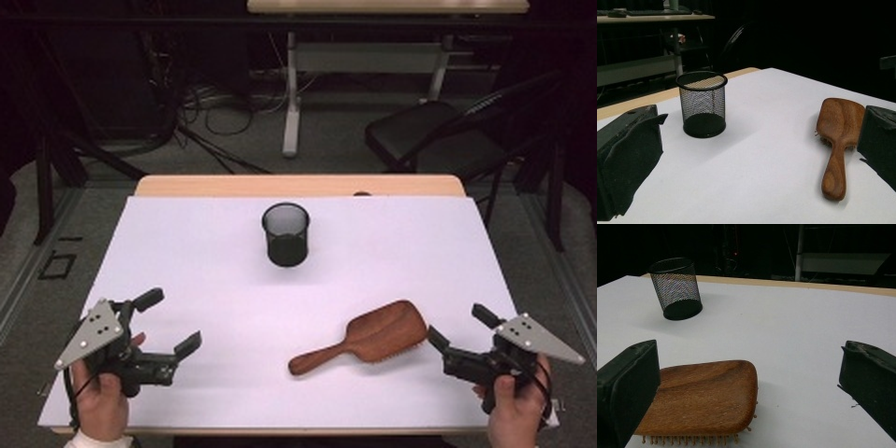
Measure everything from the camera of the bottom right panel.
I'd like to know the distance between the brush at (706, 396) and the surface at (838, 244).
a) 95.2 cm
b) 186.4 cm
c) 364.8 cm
b)
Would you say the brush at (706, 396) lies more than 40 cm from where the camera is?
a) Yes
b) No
b)
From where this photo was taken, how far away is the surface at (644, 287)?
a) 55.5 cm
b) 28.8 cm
a)
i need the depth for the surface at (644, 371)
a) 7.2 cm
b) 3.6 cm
a)
